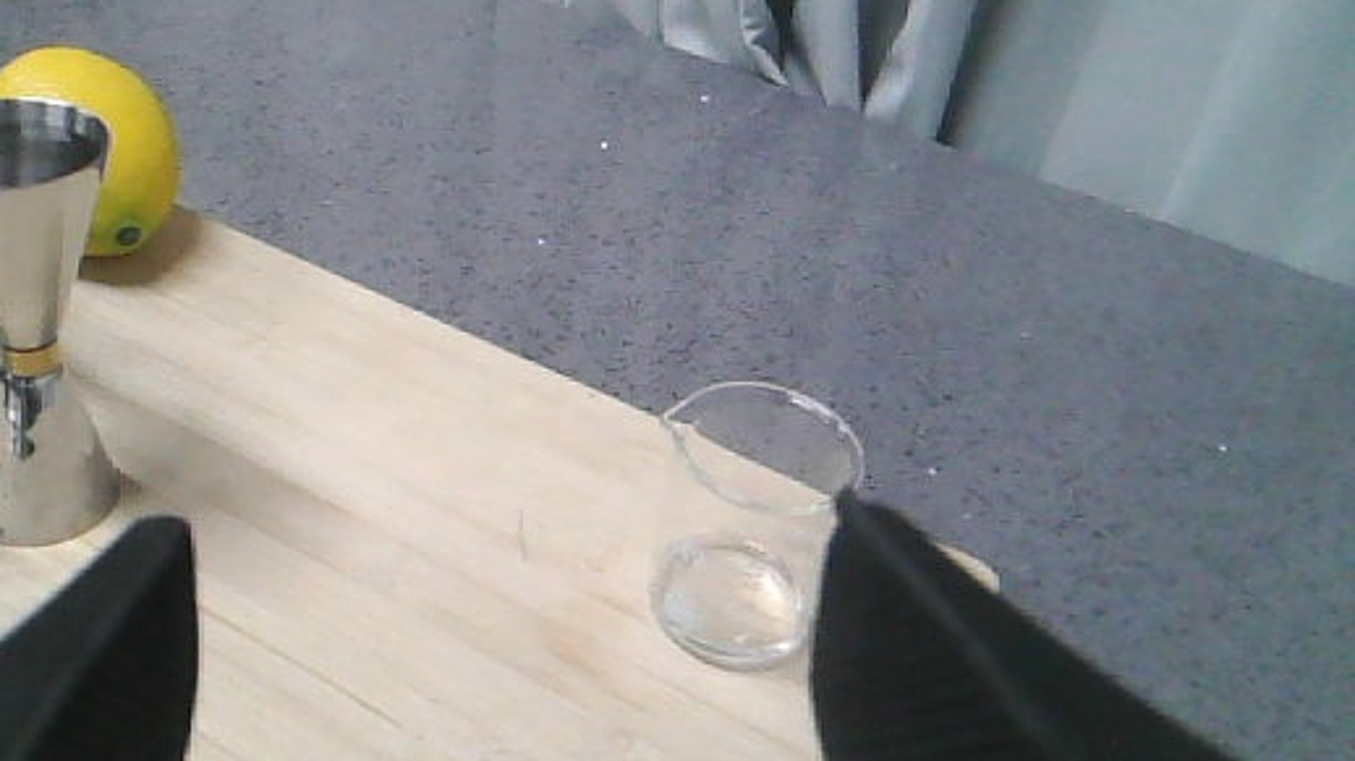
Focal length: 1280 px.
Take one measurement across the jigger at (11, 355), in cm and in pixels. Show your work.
Actual size ~ 12.1 cm
Opposite edges: (2, 99), (18, 544)
Size in pixels = sqrt((18 - 2)**2 + (544 - 99)**2) = 445 px
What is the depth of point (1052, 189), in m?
0.64
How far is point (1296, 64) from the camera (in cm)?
56.8
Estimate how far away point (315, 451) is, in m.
0.40
